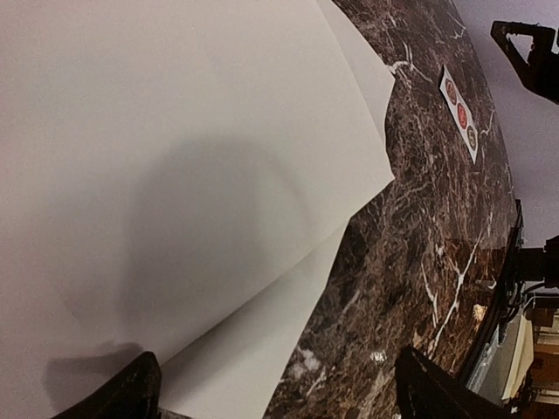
Question: If someone looks at a mirrored copy of this photo, which side, right or left, should they search for the red sticker at x=463, y=118?
a) right
b) left
Answer: b

Question: If the camera pans steadily, which direction, left or right, makes the red sticker at x=463, y=118 drop out of view soonest?
a) right
b) left
Answer: b

